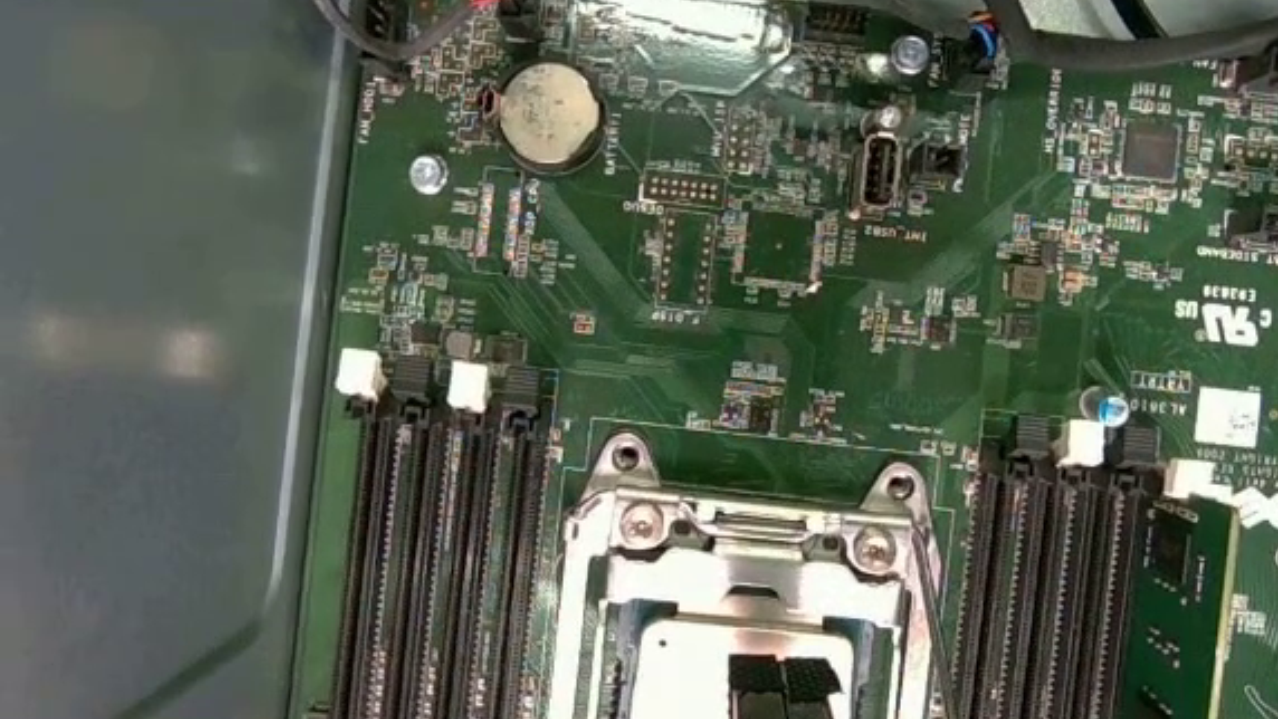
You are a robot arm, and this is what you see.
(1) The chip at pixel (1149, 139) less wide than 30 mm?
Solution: yes
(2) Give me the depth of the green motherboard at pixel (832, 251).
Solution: 180 mm
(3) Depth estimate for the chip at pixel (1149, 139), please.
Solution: 181 mm
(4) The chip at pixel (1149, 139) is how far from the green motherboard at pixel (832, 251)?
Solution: 70 mm
